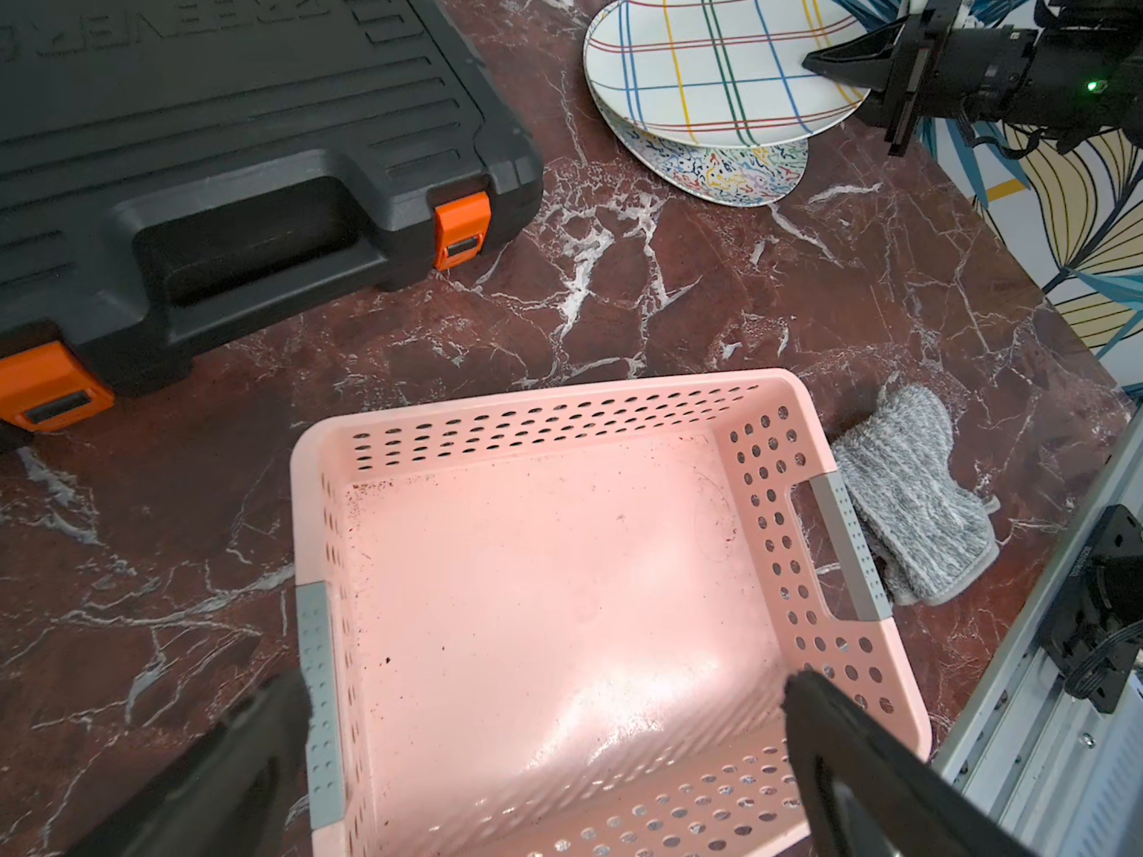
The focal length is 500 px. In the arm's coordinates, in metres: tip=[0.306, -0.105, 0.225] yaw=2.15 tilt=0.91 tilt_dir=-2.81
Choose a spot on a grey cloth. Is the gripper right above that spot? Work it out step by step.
Grey cloth: pixel (927, 521)
Going straight down, the gripper lands at: (432, 658)
Offset right in the picture ≈ 0.356 m
Offset up in the picture ≈ 0.082 m
Picture right, in the arm's axes = (cos(yaw), sin(yaw)) = (cos(2.15), sin(2.15)) = (-0.547, 0.837)
Picture up, in the arm's axes = (-sin(yaw), cos(yaw)) = (-0.837, -0.547)
Move = offset right · picture right + offset up · picture up = 0.356 · (-0.547, 0.837) + 0.082 · (-0.837, -0.547) = (-0.263, 0.253) m
Target = tip + move = (0.306, -0.105) + (-0.263, 0.253) = (0.043, 0.148) m
Distance to move = √((-0.263)² + 0.253²) = 0.365 m
Lined up (within 0.02 m)? 0.365 ≥ 0.02, so no
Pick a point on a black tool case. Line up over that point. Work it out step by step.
Black tool case: pixel (141, 157)
Going straight down, the gripper lands at: (432, 658)
Offset right in the picture ≈ -0.166 m
Offset up in the picture ≈ 0.215 m
Picture right, in the arm's axes = (cos(yaw), sin(yaw)) = (cos(2.15), sin(2.15)) = (-0.547, 0.837)
Picture up, in the arm's axes = (-sin(yaw), cos(yaw)) = (-0.837, -0.547)
Move = offset right · picture right + offset up · picture up = -0.166 · (-0.547, 0.837) + 0.215 · (-0.837, -0.547) = (-0.089, -0.257) m
Target = tip + move = (0.306, -0.105) + (-0.089, -0.257) = (0.217, -0.362) m
Distance to move = √((-0.089)² + (-0.257)²) = 0.272 m
Lined up already (within 0.02 m)? 0.272 ≥ 0.02, so no
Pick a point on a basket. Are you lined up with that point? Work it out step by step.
Basket: pixel (561, 608)
Going straight down, the gripper lands at: (432, 658)
Offset right in the picture ≈ 0.077 m
Offset up in the picture ≈ 0.025 m
Picture right, in the arm's axes = (cos(yaw), sin(yaw)) = (cos(2.15), sin(2.15)) = (-0.547, 0.837)
Picture up, in the arm's axes = (-sin(yaw), cos(yaw)) = (-0.837, -0.547)
Move = offset right · picture right + offset up · picture up = 0.077 · (-0.547, 0.837) + 0.025 · (-0.837, -0.547) = (-0.063, 0.051) m
Target = tip + move = (0.306, -0.105) + (-0.063, 0.051) = (0.243, -0.054) m
Distance to move = √((-0.063)² + 0.051²) = 0.081 m
Lined up (within 0.02 m)? 0.081 ≥ 0.02, so no
